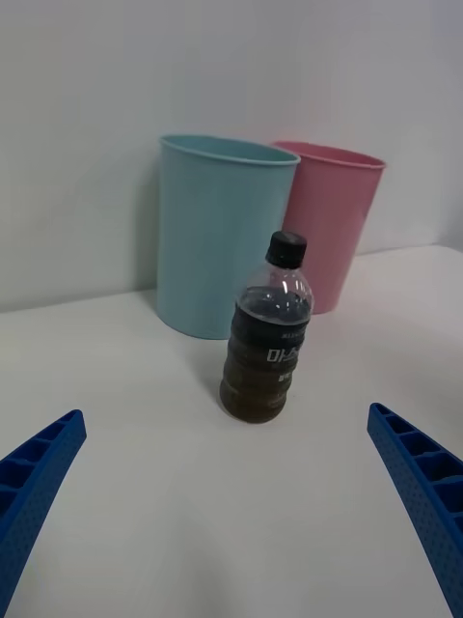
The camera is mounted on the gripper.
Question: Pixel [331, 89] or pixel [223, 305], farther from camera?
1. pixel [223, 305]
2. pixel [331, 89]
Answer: 2

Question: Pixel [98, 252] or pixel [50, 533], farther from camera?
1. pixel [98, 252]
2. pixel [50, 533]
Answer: 1

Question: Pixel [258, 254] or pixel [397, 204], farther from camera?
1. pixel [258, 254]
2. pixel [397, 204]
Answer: 2

